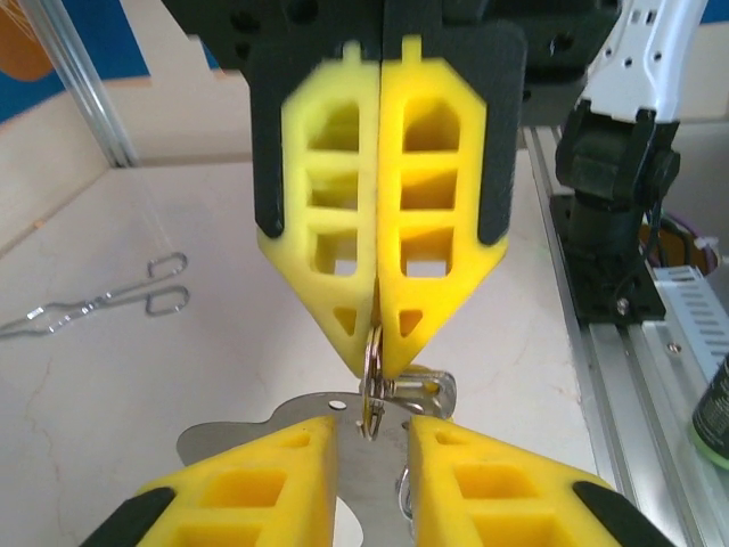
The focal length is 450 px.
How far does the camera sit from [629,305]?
0.382 metres

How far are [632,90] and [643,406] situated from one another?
0.760 feet

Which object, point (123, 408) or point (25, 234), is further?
point (25, 234)

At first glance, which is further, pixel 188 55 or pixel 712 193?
pixel 188 55

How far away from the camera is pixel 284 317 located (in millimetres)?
442

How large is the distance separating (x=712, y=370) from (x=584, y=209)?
0.161m

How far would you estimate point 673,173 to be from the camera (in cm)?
35.3

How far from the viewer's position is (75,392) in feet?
1.321

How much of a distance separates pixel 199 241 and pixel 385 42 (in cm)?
53.2

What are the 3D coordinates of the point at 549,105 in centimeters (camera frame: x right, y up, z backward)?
(5.0, 4.6, -12.1)

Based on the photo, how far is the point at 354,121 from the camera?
8.8 centimetres

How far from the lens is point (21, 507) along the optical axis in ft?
1.067

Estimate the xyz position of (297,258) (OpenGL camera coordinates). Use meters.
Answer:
(-0.013, 0.003, -0.090)

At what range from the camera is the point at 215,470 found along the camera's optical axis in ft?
0.230

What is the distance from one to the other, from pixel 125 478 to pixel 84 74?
706 mm

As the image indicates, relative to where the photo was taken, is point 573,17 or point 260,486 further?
point 573,17

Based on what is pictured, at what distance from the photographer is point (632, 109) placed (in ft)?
1.089

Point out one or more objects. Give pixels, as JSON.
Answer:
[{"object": "keyring", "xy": [368, 393]}]
